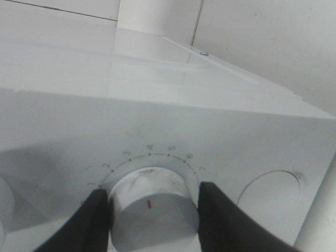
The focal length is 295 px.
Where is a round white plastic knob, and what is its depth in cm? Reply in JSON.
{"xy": [156, 221], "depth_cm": 11.2}
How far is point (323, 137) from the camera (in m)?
0.13
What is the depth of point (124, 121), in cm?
11.2
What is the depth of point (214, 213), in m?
0.09
